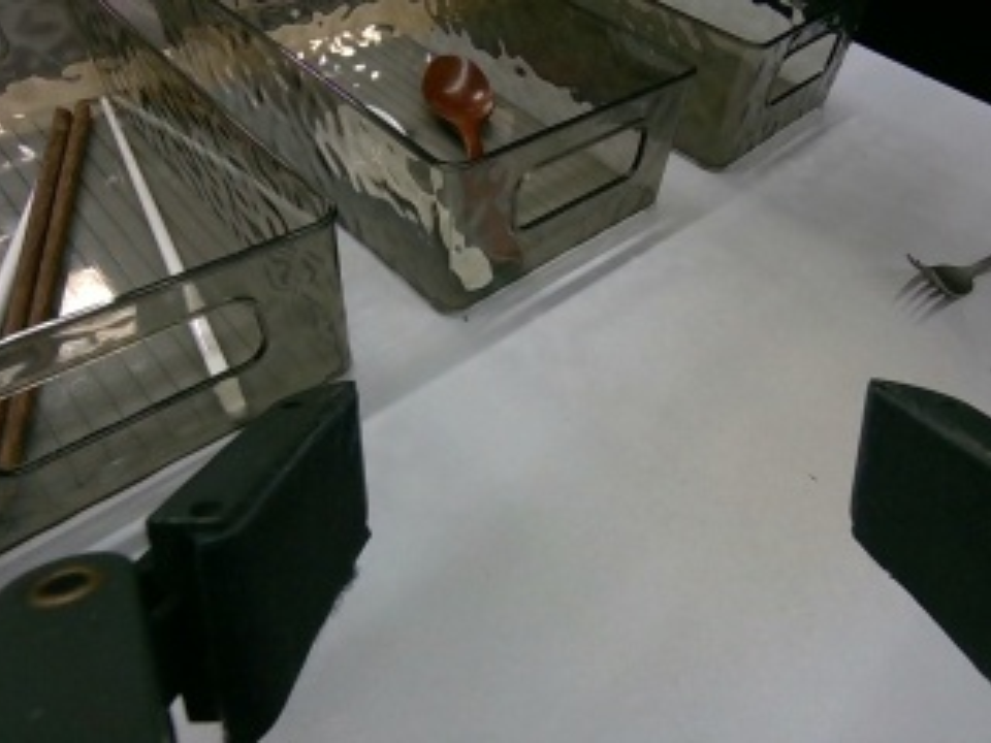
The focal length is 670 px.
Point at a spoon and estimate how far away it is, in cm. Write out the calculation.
Pixel: (453, 88)
Opposite edges: (442, 117), (489, 81)
Span in the image = √((489 - 442)² + (117 - 81)²) = 59 px
Actual span ≈ 3.5 cm
Distance = focal length · actual span / span in the image = 670 · 3.5 / 59 = 39.7 cm
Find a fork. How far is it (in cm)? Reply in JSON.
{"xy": [952, 280], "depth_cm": 35.5}
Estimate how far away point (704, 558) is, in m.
0.236
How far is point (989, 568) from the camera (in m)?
0.074
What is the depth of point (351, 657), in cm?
20.2
